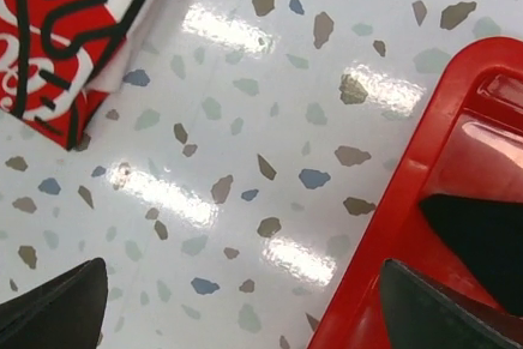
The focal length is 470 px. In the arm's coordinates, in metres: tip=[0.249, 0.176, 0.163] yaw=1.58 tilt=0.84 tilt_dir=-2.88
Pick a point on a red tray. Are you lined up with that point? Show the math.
Red tray: pixel (520, 126)
Spot straight below the gripper: (308, 228)
Gap right in the image ≈ 0.115 m
Gap up in the image ≈ 0.059 m
Image right, in the arm's axes = (cos(yaw), sin(yaw)) = (cos(1.58), sin(1.58)) = (-0.009, 1.000)
Image up, in the arm's axes = (-sin(yaw), cos(yaw)) = (-1.000, -0.009)
Move = gap right × image right + gap up × image up = 0.115 × (-0.009, 1.000) + 0.059 × (-1.000, -0.009) = (-0.060, 0.114) m
Target = tip + move = (0.249, 0.176) + (-0.060, 0.114) = (0.189, 0.290) m
Distance to move = √((-0.060)² + 0.114²) = 0.129 m
Lined up (within 0.02 m)? 0.129 ≥ 0.02, so no
